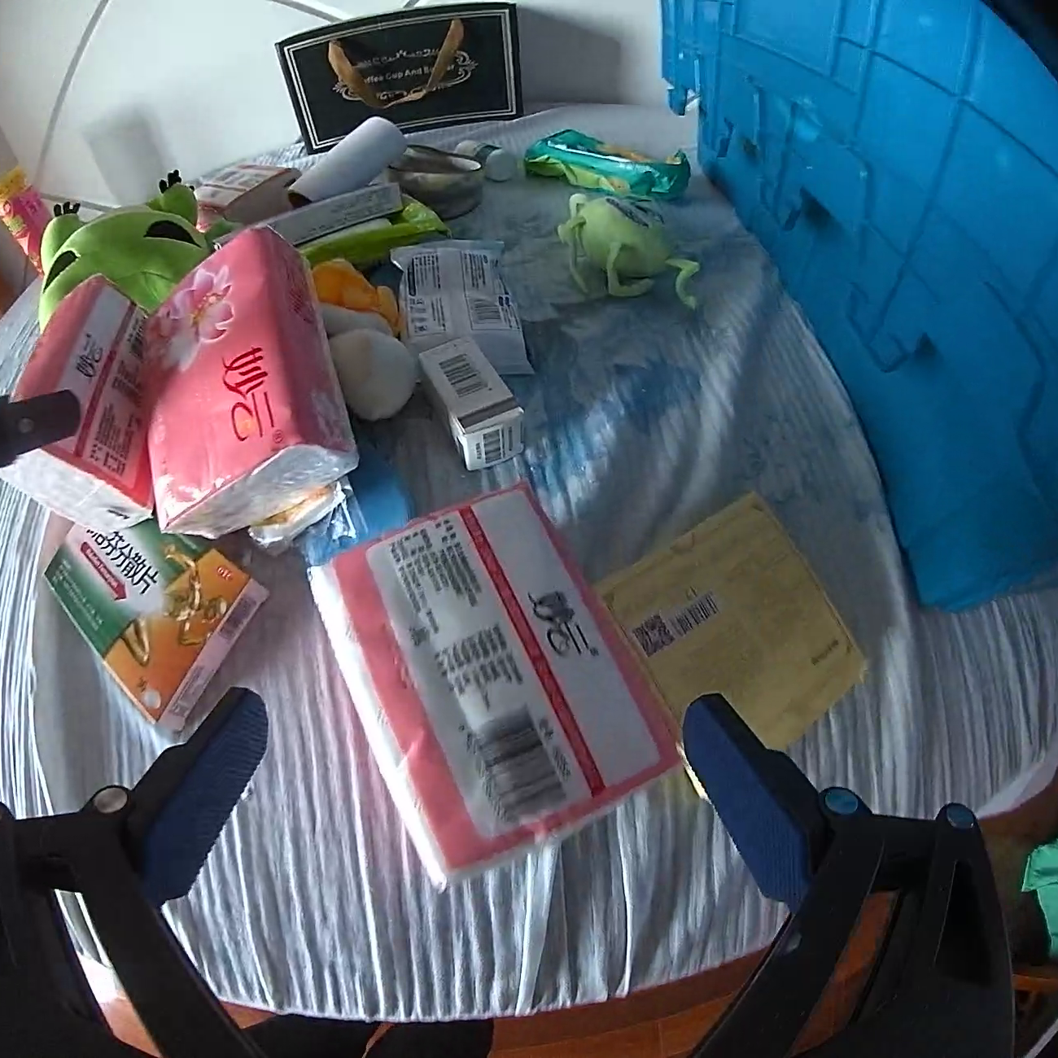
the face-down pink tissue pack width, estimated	0.083 m
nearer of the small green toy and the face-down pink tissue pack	The face-down pink tissue pack
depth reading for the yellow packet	0.184 m
